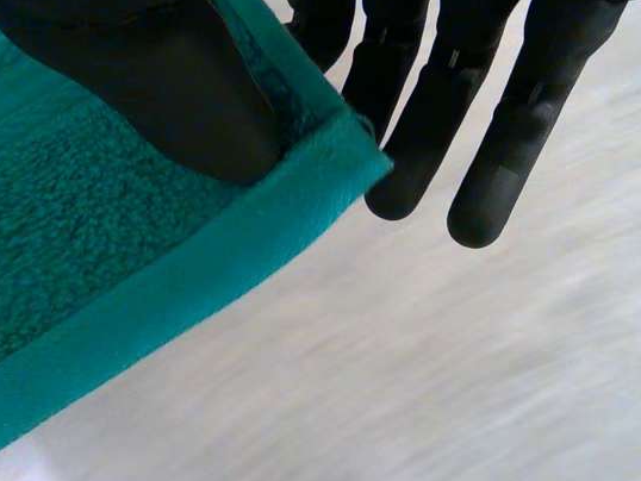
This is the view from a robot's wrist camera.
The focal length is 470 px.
- Range to pixel x=592, y=431?
- 60 centimetres, roughly.
- Using depth, how far is pixel x=341, y=306 from pixel x=392, y=287?
- That's roughly 6 centimetres.
- Estimate the true distance between pixel x=591, y=442 and pixel x=399, y=351.
- Approximately 29 centimetres.
- What's the z-distance of pixel x=361, y=429 from the camera?
- 56 centimetres.
- Give the depth of pixel x=341, y=306 relative to the camera.
- Looks like 55 centimetres.
